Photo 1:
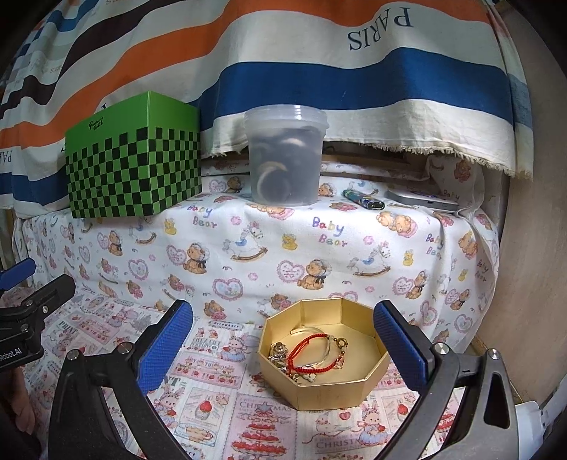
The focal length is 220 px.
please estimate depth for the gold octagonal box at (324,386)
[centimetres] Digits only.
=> 12.4
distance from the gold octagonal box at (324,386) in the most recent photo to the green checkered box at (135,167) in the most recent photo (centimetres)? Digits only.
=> 25.4
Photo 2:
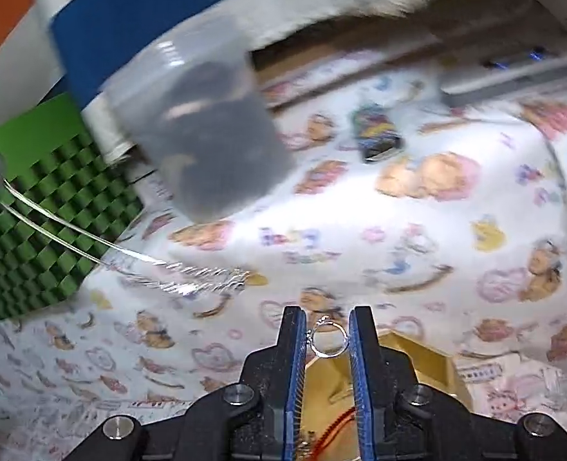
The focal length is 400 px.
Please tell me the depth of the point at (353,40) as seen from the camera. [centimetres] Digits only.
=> 26.6
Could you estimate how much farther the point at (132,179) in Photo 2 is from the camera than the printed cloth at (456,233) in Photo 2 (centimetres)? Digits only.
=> 17.3
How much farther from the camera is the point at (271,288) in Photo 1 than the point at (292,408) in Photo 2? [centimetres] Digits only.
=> 15.5
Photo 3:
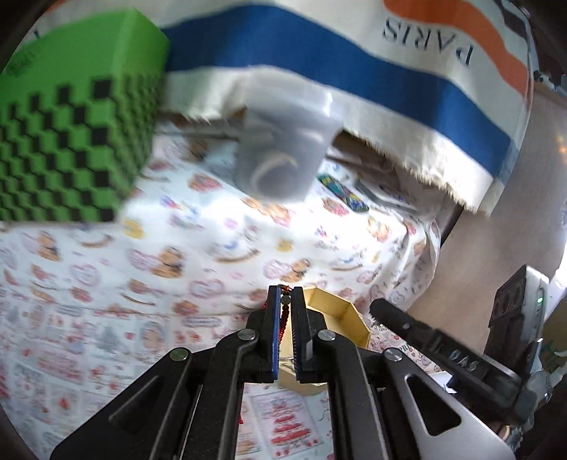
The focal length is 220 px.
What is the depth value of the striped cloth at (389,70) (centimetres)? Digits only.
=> 17.5
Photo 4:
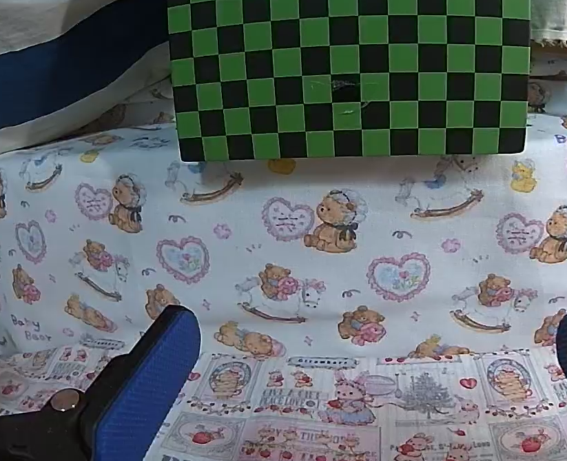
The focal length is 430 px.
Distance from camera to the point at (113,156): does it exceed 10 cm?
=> yes
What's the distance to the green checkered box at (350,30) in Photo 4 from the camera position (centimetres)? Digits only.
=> 16.8
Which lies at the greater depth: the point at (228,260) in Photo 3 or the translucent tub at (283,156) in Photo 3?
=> point at (228,260) in Photo 3
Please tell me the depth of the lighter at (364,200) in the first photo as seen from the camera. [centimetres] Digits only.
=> 22.6
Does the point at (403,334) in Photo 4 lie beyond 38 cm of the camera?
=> no
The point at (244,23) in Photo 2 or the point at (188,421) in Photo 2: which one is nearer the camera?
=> point at (188,421) in Photo 2
